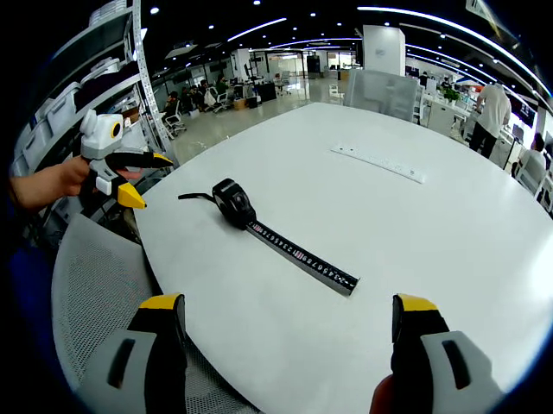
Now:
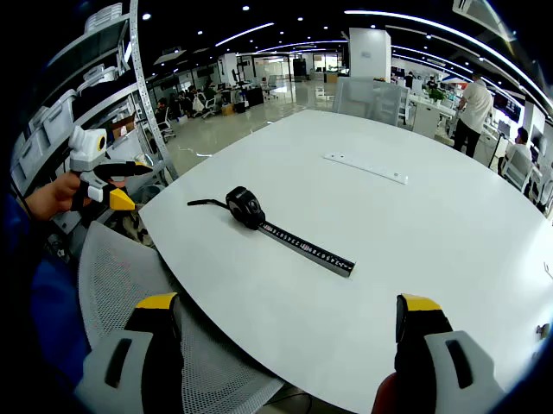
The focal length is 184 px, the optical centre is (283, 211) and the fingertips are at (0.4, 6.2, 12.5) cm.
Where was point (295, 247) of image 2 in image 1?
[287, 254]
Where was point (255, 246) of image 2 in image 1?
[242, 247]
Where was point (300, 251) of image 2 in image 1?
[292, 259]
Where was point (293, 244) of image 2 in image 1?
[284, 250]
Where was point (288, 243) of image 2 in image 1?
[278, 248]
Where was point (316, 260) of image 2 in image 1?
[311, 271]
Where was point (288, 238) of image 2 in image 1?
[279, 242]
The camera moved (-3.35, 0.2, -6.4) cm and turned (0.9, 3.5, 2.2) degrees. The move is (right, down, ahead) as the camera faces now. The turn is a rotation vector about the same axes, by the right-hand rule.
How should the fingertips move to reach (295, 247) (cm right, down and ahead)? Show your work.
Match in image 1: (287, 254)
Lens distortion: small
Without the rotation = (287, 254) rotated by (-0.9, -3.5, -2.2) degrees = (277, 257)
Parallax in x = 277 - 295 = -18 px
Pixels from centre = 277 - 283 = -6 px
Depth = (focal length × move right - pixels from centre × move ahead) / parallax = (184 × (-3.35) - (-6) × (-6.4)) / (-18) = (-616.4 - 38.4) / (-18) = -654.8 / (-18) = 36.4 cm
Right of the camera ≈ 2.6 cm
Down from the camera ≈ 7.3 cm
Offset = (right, down, depth) - fingertips = (2.6, 7.3, 36.4) - (0.4, 6.2, 12.5) = (2.2, 1.1, 23.9) cm
Would the fingertips close on that exact spot? no
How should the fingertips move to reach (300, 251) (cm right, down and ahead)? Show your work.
Match in image 1: (292, 259)
Lens distortion: small
Without the rotation = (292, 259) rotated by (-0.9, -3.5, -2.2) degrees = (283, 262)
Parallax in x = 283 - 300 = -17 px
Pixels from centre = 283 - 283 = 0 px
Depth = (focal length × move right - pixels from centre × move ahead) / parallax = (184 × (-3.35) - 0 × (-6.4)) / (-17) = (-616.4 - 0) / (-17) = -616.4 / (-17) = 36.3 cm
Right of the camera = (x - centre x) × depth / focal length = (300 - 283) × 36.3 / 184 = 3.4 cm
Down from the camera = (y - centre y) × depth / focal length = (251 - 211) × 36.3 / 184 = 7.9 cm
Offset = (right, down, depth) - fingertips = (3.4, 7.9, 36.3) - (0.4, 6.2, 12.5) = (3.0, 1.7, 23.8) cm
Would the fingertips close on that exact spot? no
